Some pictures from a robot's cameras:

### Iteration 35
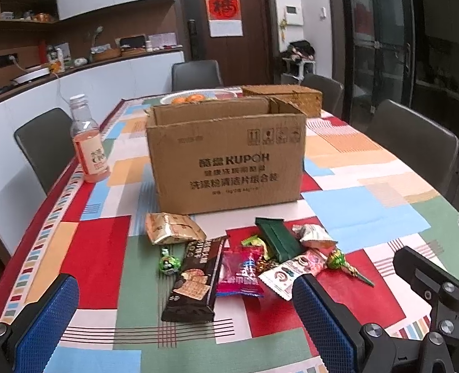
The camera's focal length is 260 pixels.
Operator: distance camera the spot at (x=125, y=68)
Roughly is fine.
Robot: 191 cm
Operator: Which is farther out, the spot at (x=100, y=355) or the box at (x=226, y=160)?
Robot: the box at (x=226, y=160)

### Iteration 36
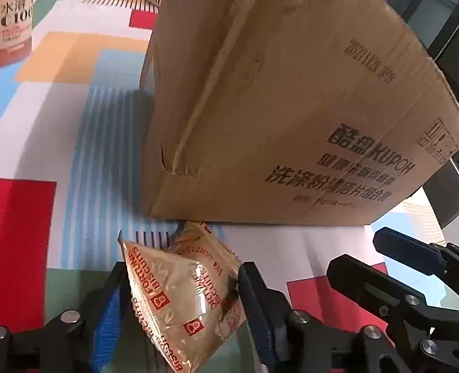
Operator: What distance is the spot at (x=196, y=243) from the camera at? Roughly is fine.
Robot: 12 cm
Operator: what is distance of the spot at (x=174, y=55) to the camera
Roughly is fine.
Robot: 10 cm
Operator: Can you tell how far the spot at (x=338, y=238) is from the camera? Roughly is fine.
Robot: 22 cm
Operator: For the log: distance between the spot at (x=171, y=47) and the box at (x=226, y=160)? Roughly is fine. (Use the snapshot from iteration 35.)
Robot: 212 cm
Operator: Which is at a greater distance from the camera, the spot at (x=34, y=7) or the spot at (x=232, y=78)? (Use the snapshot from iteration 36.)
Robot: the spot at (x=34, y=7)
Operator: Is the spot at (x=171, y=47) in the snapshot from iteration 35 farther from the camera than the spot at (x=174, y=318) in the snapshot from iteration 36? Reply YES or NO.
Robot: YES
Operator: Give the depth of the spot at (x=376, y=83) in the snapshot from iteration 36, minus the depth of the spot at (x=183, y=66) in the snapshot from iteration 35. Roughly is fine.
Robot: -175 cm
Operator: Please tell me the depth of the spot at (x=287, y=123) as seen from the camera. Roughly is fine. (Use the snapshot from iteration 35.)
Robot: 36 cm
